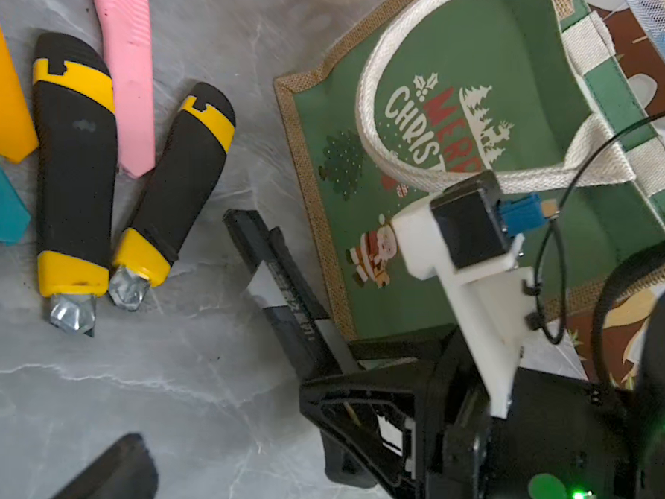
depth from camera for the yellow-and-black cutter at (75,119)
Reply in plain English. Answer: The range from the camera to the yellow-and-black cutter at (75,119) is 10.6 inches.
